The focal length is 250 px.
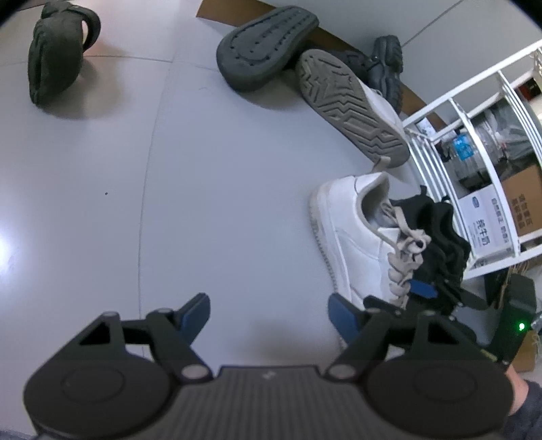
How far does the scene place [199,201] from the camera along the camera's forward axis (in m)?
0.27

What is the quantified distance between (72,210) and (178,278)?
13.6 cm

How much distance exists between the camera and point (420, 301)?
0.974 ft

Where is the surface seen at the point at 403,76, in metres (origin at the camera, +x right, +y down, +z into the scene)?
(0.407, -0.489, 0.554)

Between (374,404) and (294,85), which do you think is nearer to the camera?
(374,404)

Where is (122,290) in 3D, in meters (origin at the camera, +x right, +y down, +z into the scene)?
(-0.138, 0.049, 0.205)

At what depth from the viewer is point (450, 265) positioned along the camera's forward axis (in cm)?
32.9

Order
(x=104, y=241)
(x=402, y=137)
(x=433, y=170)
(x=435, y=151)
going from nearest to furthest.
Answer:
(x=104, y=241) → (x=402, y=137) → (x=433, y=170) → (x=435, y=151)

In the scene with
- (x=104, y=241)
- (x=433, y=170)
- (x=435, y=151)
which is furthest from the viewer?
(x=435, y=151)

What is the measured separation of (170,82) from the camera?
0.30m

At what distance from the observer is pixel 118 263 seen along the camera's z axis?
210 millimetres

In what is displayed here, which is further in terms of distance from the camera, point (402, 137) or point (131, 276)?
point (402, 137)

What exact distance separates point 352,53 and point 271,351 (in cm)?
61.3

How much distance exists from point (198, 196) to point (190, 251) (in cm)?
6.5

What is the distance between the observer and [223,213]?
0.28 metres

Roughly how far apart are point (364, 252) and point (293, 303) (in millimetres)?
102

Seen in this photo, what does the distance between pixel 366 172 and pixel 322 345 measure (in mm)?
333

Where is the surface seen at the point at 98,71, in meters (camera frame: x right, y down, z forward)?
(-0.254, -0.251, 0.245)

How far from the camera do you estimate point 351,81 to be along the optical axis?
360mm

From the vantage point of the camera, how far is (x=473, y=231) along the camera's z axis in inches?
26.54

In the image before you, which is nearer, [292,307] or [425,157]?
[292,307]

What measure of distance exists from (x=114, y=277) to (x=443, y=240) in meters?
0.48

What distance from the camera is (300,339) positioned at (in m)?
0.28
